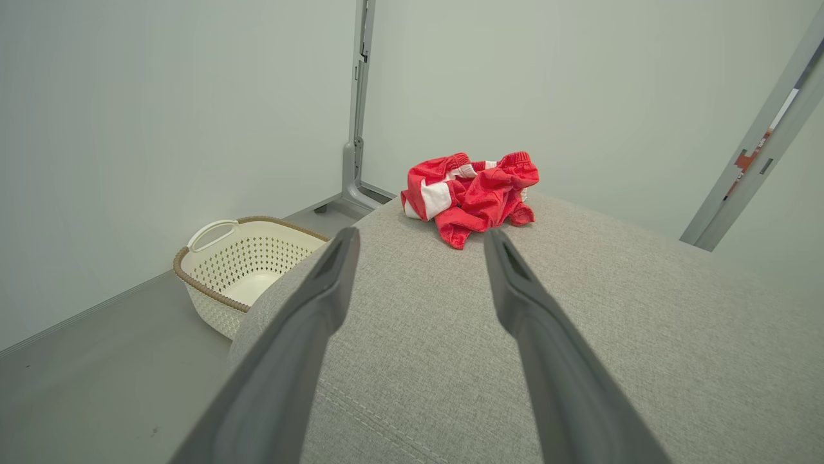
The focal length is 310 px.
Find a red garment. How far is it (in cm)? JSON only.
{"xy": [467, 194], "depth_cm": 38.3}
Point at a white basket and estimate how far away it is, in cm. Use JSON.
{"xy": [227, 269], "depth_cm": 68.7}
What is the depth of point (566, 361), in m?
0.062
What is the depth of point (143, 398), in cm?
46.6
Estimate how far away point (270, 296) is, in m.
0.289
